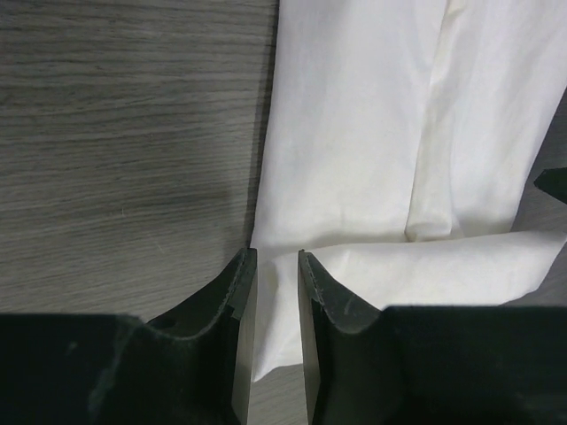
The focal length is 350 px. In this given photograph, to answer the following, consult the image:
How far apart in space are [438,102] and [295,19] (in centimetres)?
10.0

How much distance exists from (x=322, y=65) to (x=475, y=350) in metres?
0.145

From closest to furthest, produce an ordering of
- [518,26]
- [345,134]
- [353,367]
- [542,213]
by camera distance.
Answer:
1. [353,367]
2. [345,134]
3. [518,26]
4. [542,213]

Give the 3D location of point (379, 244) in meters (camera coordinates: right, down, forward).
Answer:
(0.056, 0.018, 0.203)

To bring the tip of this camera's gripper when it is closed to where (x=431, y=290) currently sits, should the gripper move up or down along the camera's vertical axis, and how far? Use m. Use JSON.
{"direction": "down", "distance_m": 0.030}

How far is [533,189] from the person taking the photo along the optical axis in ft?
0.976

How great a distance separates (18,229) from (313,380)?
13.1cm

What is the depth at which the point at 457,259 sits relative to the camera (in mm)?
221

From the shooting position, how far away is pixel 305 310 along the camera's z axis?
0.100m

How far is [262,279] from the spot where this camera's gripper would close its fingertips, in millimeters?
34

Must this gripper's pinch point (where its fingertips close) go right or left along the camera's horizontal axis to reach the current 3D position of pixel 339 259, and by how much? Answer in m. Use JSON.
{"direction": "right", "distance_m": 0.033}

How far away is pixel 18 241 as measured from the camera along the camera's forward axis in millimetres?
139

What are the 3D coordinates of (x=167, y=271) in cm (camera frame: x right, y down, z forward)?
(-5.8, 2.8, 17.3)

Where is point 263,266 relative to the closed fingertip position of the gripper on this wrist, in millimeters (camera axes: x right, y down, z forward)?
(-7, 9, 29)

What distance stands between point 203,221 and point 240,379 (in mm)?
96

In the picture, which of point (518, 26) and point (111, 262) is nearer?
point (111, 262)

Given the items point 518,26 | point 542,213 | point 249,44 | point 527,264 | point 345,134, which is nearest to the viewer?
point 249,44

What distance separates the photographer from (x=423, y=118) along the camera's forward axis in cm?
19.6

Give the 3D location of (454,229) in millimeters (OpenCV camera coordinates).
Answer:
(117, 11, 238)

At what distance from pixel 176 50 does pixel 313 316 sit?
120 millimetres

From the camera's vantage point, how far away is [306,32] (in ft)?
0.484

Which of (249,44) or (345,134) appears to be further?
(345,134)

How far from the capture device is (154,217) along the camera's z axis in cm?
16.0

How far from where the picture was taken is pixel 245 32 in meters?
0.149

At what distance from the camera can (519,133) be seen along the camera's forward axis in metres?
0.237

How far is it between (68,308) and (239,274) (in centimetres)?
10.0

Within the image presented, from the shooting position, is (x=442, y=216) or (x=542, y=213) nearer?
(x=442, y=216)
